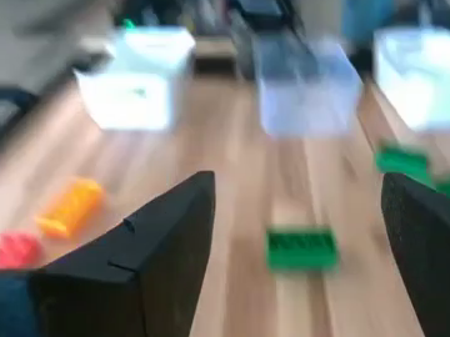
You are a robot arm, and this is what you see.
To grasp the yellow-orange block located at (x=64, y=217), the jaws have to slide left.
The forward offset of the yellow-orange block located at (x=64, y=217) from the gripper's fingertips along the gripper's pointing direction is 9.6 in.
